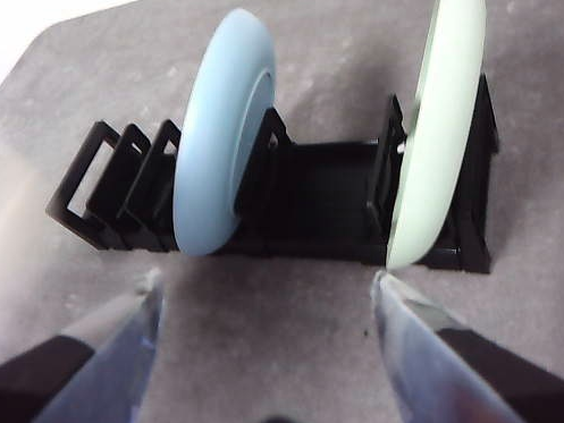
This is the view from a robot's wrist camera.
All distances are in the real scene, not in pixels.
Compute the norm of the vector from the spot at pixel x=207, y=381 to the spot at pixel x=536, y=36. A rough figure will do. Answer in a sentence.
Answer:
The spot at pixel x=207, y=381 and the spot at pixel x=536, y=36 are 41 cm apart.
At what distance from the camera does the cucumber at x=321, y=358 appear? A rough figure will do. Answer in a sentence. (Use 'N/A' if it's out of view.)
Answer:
N/A
Quick one: depth of the spot at pixel x=360, y=297? A rough figure will do. Answer in a sentence.
Answer:
From the viewpoint of this photo, the spot at pixel x=360, y=297 is 40 cm away.
Find the rack. Give the pixel, then the depth in centimeters. (Use 'N/A' if it's out of view.)
Answer:
x=317, y=195, 46 cm
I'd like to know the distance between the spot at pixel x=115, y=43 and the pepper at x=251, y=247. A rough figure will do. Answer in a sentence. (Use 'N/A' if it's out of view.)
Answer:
N/A
